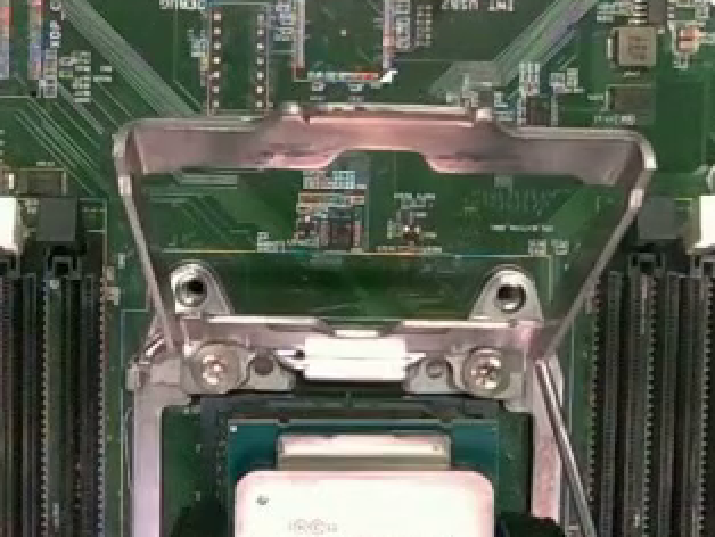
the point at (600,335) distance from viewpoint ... 16.4 centimetres
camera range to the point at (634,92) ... 16.1 centimetres
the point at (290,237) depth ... 16.0 centimetres
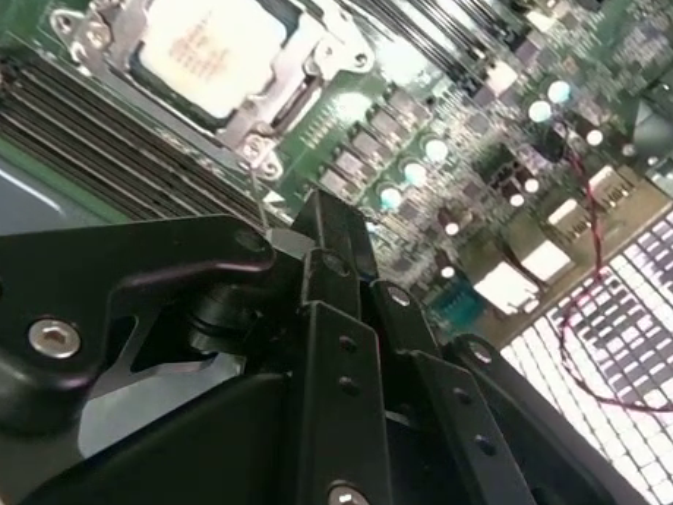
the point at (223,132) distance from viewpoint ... 22.4 centimetres
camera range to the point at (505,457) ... 8.5 centimetres
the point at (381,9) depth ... 21.1 centimetres
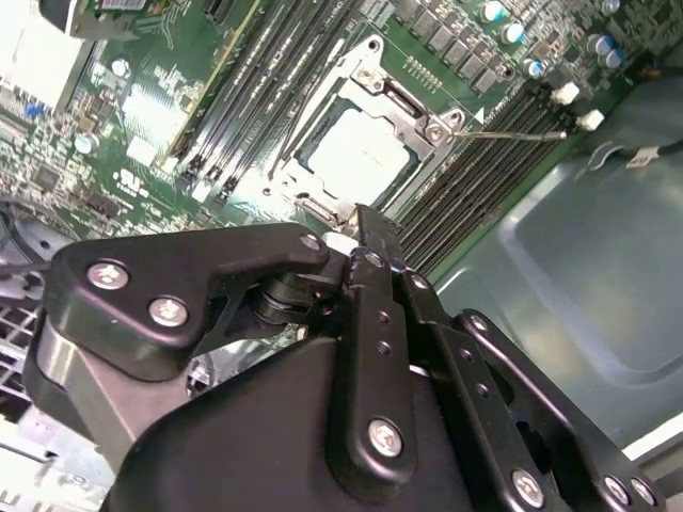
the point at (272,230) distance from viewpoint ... 11.0 centimetres
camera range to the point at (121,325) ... 6.3 centimetres
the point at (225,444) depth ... 5.8 centimetres
